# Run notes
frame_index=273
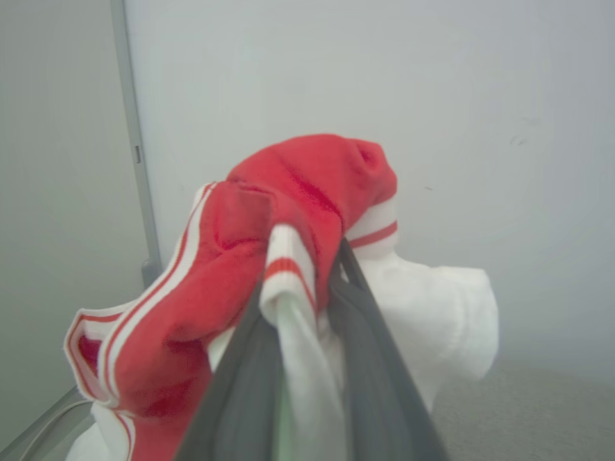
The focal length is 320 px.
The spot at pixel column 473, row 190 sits 48.8 cm from the camera.
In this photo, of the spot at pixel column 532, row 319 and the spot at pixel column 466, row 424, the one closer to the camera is the spot at pixel column 466, row 424.
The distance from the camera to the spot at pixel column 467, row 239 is 51.8 cm.
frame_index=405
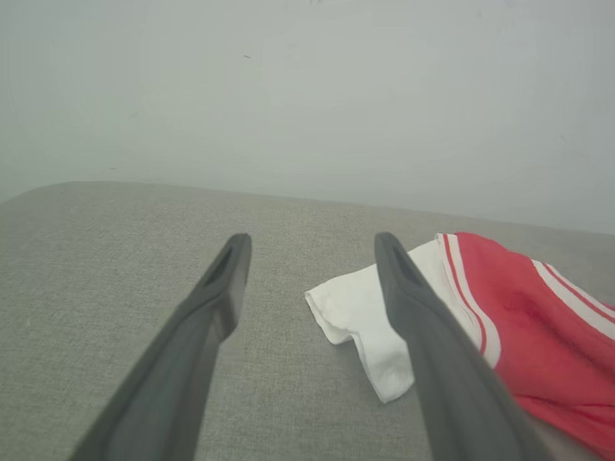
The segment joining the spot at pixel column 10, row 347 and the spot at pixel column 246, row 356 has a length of 16.0 cm.
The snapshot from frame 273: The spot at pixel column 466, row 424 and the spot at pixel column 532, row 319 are 32.5 cm apart.
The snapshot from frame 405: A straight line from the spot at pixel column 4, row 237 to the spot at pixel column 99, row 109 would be 36.1 cm long.
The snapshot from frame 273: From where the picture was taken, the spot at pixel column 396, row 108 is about 49.2 cm away.
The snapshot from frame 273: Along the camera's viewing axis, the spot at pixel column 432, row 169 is 50.2 cm out.
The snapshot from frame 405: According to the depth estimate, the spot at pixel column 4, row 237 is 31.8 cm from the camera.
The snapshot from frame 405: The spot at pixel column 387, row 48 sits 49.9 cm from the camera.
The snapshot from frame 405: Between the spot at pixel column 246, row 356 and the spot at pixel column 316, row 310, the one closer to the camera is the spot at pixel column 246, row 356.
